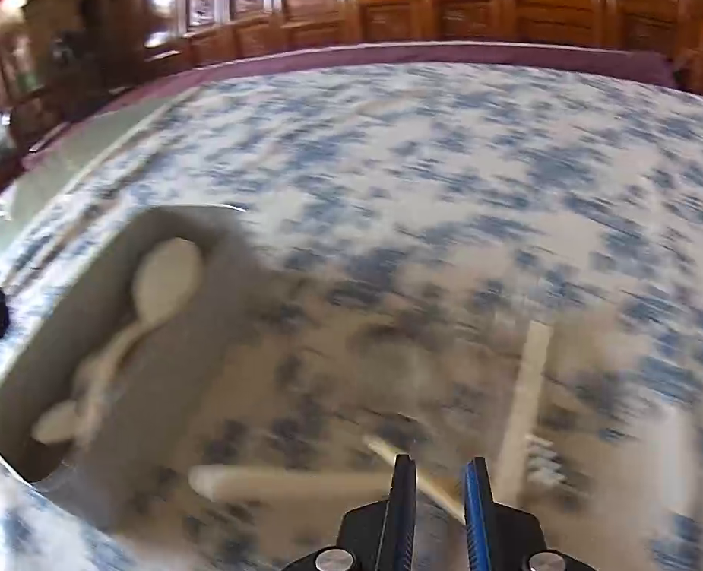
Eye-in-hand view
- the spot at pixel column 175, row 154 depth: 56.7 cm.
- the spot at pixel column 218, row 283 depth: 26.9 cm.
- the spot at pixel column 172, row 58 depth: 159.9 cm.
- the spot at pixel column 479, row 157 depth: 39.7 cm.
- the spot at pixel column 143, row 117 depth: 77.9 cm.
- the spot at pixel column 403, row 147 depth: 43.4 cm.
